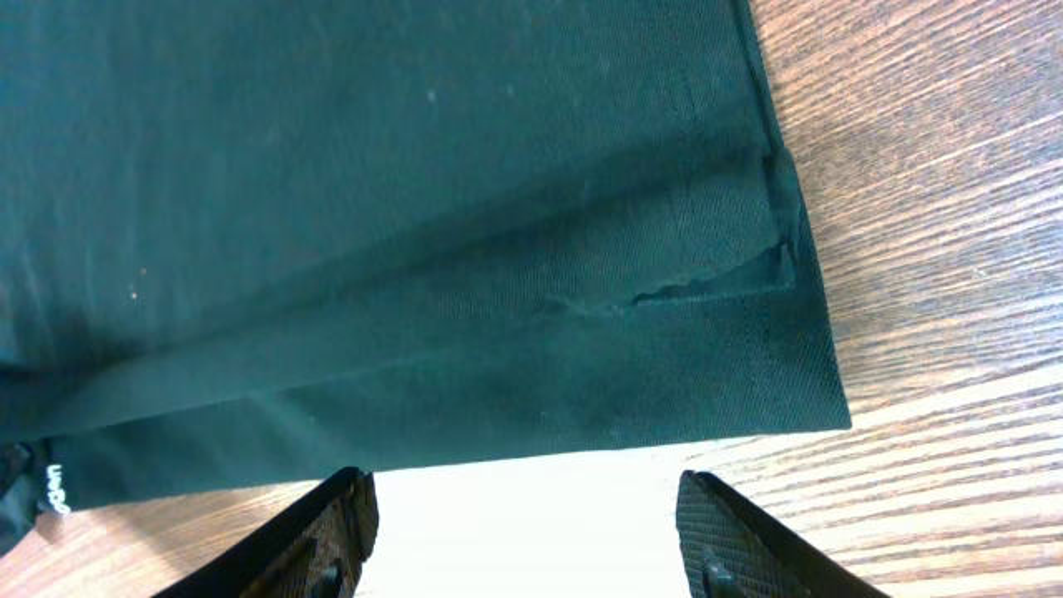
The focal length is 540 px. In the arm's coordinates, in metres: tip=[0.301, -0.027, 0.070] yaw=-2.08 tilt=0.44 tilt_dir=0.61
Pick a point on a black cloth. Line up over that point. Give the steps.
Black cloth: pixel (407, 238)
Spot straight below the gripper: (630, 352)
Offset right in the picture ≈ -0.082 m
Offset up in the picture ≈ 0.031 m
Picture right, in the arm's axes = (cos(yaw), sin(yaw)) = (cos(-2.08), sin(-2.08)) = (-0.487, -0.873)
Picture up, in the arm's axes = (-sin(yaw), cos(yaw)) = (0.873, -0.487)
Move = offset right × picture right + offset up × picture up = -0.082 × (-0.487, -0.873) + 0.031 × (0.873, -0.487) = (0.067, 0.056) m
Target = tip + move = (0.301, -0.027) + (0.067, 0.056) = (0.368, 0.029) m
Length of the move = √(0.067² + 0.056²) = 0.087 m
Lined up already (within 0.02 m)? 0.087 ≥ 0.02, so no
